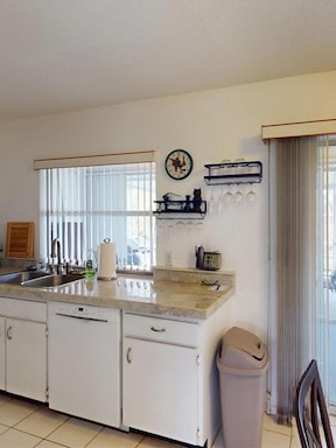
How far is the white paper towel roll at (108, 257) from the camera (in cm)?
271.1
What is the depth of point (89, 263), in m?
2.863
